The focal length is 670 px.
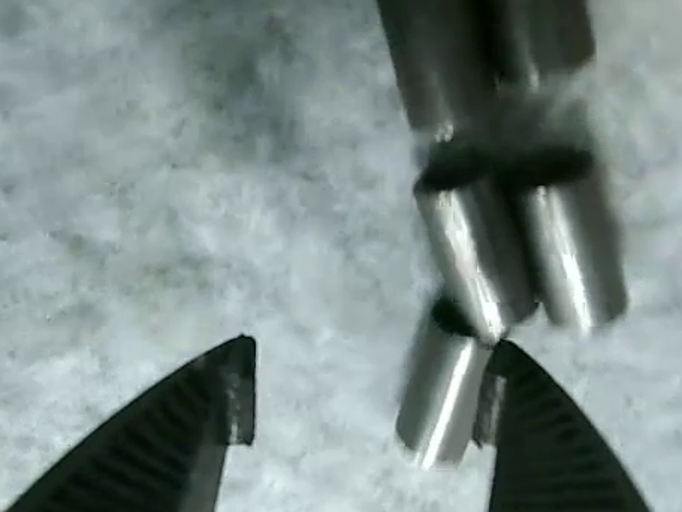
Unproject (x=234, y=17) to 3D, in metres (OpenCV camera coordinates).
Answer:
(-0.021, -0.047, 0.130)

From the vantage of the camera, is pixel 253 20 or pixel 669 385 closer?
pixel 253 20

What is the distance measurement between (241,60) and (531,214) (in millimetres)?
66

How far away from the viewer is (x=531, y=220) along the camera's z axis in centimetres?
13.7

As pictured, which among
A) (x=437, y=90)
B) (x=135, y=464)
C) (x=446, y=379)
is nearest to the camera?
(x=135, y=464)

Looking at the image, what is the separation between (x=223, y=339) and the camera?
0.159 meters

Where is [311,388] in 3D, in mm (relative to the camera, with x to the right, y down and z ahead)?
(-7, 32, 166)

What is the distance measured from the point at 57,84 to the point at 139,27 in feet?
0.069

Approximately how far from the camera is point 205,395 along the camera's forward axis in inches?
4.21

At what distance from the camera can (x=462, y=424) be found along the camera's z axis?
154mm

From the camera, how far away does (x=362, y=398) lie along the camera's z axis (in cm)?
16.8

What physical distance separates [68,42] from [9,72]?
0.046 feet

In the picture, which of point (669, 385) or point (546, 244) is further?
point (669, 385)

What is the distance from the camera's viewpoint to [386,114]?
138 millimetres

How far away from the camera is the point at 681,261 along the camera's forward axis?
0.154m

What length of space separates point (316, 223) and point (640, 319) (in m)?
0.078

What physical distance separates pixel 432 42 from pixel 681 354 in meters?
0.098

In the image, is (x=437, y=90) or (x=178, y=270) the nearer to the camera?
(x=437, y=90)

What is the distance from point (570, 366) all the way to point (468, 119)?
0.235 feet

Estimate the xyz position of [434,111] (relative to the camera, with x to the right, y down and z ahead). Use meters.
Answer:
(0.017, -0.027, 0.126)

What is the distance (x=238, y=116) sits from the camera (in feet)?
0.450

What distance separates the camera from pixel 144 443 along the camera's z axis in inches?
3.72

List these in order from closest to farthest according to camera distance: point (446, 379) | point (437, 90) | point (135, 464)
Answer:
point (135, 464) < point (437, 90) < point (446, 379)
